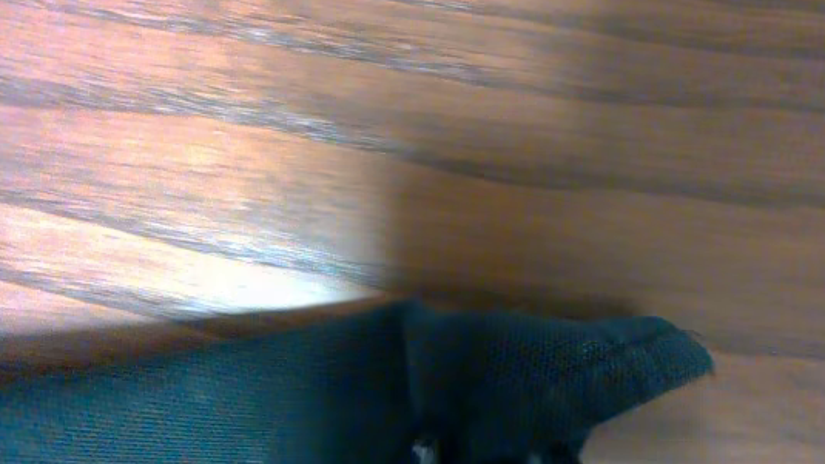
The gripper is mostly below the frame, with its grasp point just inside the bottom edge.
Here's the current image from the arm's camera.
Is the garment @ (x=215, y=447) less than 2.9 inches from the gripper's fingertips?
yes
